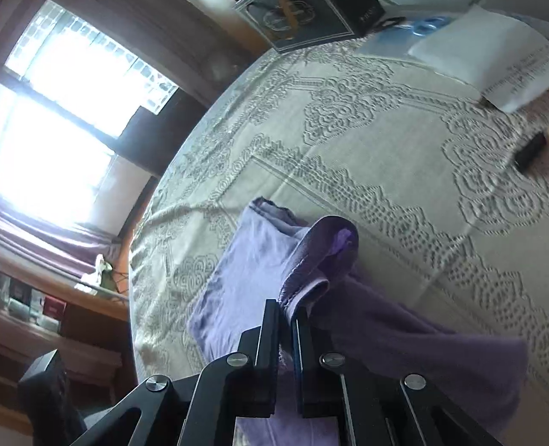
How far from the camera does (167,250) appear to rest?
1.604 ft

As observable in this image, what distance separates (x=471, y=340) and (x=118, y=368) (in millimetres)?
3188

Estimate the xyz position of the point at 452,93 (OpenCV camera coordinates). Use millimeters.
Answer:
(184, -141, 205)

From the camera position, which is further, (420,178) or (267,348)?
(420,178)

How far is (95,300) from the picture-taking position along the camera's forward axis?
2.031 metres

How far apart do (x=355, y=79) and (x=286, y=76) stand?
0.203 m

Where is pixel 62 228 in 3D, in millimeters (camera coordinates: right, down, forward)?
(-3364, 32, 3186)

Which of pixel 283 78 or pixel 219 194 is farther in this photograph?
pixel 283 78

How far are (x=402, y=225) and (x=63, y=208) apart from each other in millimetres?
4511

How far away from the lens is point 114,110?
5.302 ft

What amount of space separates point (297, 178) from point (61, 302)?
8.426ft

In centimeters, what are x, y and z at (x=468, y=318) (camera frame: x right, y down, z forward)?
(12.7, 6.0, 12.9)

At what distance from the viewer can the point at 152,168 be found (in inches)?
68.59

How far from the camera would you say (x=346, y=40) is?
39.7cm

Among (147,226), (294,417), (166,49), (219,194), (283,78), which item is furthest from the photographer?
(166,49)

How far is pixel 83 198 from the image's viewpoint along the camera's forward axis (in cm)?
325.4

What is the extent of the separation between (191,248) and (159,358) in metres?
0.189

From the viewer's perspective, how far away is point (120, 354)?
2293 millimetres

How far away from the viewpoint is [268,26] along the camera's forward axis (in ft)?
1.558

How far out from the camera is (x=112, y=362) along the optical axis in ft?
7.048

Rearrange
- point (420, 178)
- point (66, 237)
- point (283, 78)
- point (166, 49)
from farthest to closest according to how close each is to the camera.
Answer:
point (66, 237), point (166, 49), point (283, 78), point (420, 178)

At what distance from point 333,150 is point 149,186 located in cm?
380.3

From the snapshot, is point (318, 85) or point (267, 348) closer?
point (267, 348)
